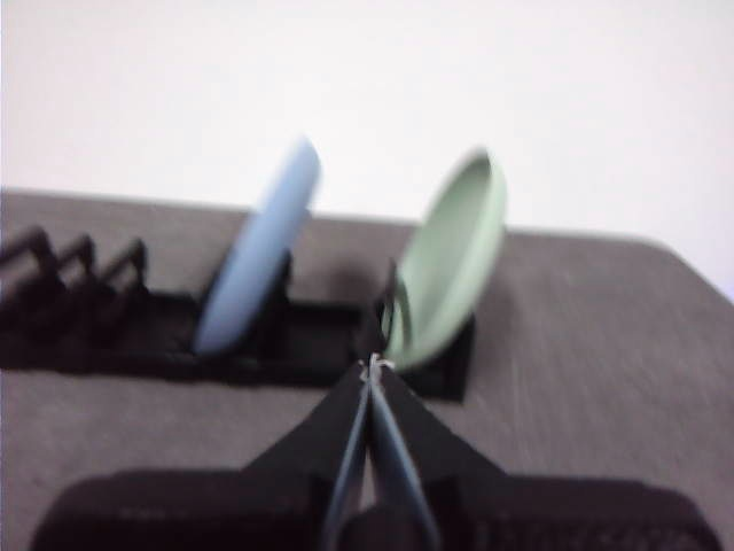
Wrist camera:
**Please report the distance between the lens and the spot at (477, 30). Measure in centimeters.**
67.5

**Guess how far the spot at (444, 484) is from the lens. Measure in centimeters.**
6.5

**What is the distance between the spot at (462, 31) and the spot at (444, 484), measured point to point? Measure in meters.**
0.708

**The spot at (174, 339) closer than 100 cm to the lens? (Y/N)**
Y.

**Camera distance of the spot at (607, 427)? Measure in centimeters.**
41.1

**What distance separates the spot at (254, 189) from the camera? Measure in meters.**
0.778

